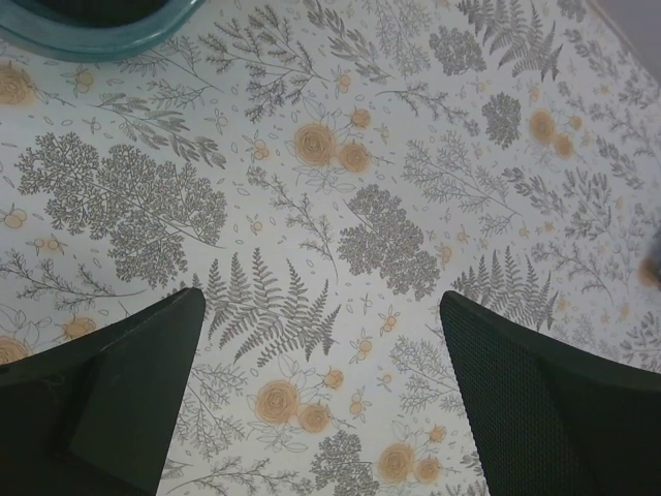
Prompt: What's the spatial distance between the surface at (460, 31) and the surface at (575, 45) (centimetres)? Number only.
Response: 17.6

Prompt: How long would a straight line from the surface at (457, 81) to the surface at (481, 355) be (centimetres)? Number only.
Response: 39.6

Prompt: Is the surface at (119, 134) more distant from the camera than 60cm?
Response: no

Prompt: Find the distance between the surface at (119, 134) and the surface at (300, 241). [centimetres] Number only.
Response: 17.1

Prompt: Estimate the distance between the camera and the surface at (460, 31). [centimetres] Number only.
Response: 43.2

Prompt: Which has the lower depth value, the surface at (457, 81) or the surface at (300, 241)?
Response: surface at (300, 241)

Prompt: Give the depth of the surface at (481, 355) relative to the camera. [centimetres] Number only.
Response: 11.1

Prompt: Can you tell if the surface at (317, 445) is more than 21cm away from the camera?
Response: yes

